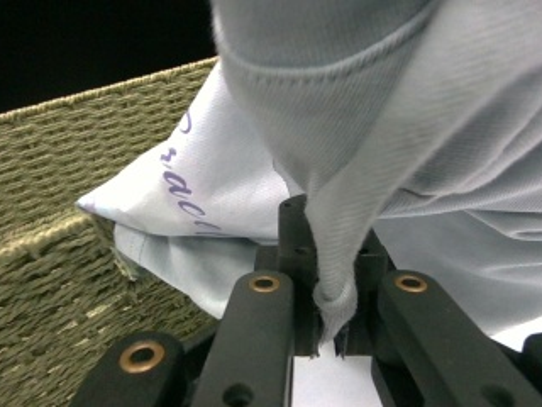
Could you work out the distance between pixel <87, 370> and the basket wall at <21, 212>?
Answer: It's about 25.3 cm.
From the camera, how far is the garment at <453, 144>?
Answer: I'd say 5.8 cm.
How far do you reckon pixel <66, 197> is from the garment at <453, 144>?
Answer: My estimate is 42.1 cm.
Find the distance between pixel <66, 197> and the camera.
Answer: Roughly 40.0 cm from the viewpoint.
